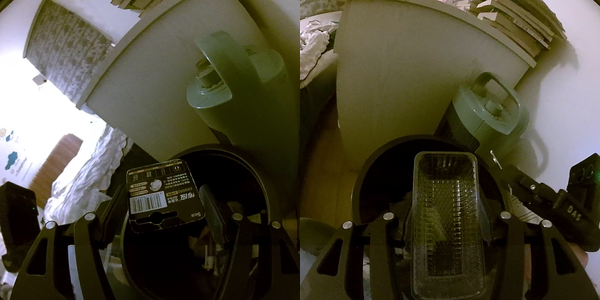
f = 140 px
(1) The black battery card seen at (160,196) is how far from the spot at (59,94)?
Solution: roughly 2.59 meters
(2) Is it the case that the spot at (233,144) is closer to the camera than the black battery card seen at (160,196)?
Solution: no
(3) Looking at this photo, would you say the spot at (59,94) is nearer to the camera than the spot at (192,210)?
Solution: no
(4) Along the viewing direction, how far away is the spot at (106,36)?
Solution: roughly 1.17 meters
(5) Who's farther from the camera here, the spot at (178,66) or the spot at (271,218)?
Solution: the spot at (178,66)
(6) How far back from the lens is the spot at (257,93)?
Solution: roughly 0.11 meters
